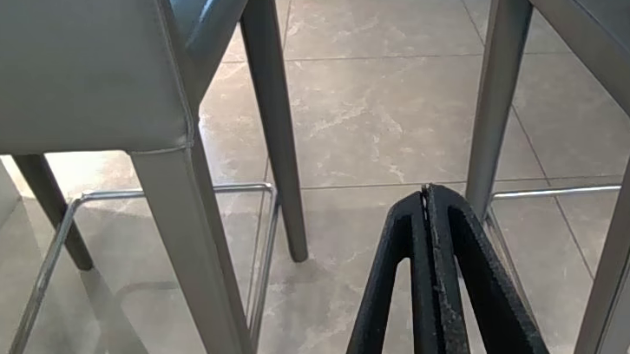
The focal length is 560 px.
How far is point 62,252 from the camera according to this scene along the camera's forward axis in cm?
111.3

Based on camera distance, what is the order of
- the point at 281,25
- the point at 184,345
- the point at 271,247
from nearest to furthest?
the point at 184,345
the point at 271,247
the point at 281,25

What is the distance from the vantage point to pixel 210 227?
0.442 m

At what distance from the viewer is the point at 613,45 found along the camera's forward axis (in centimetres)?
39.3

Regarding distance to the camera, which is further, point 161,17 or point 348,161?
point 348,161

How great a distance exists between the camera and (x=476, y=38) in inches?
69.00

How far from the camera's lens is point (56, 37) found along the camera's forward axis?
1.105 ft

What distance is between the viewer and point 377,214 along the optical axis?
3.707ft

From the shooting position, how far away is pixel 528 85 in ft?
4.943

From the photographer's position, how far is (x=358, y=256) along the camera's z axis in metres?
1.040

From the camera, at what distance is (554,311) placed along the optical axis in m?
0.896

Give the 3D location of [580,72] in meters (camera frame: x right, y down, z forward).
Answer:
(0.757, -0.299, 1.547)

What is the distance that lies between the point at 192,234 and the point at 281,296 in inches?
22.39

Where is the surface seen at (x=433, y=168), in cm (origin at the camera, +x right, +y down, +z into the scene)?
(26.6, -1.8, 123.9)

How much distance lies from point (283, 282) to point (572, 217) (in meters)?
0.589

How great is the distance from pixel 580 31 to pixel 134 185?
102.9cm

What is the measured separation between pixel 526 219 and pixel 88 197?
0.842 metres

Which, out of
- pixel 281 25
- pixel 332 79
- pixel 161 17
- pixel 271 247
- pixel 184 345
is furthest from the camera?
pixel 281 25

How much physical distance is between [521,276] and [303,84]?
0.844 metres

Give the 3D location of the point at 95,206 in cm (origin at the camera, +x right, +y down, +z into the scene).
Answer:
(-44.8, 6.5, 121.5)

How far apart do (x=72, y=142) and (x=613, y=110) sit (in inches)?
53.88

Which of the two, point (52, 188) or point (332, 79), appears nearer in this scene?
point (52, 188)

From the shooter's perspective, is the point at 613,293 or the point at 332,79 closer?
the point at 613,293
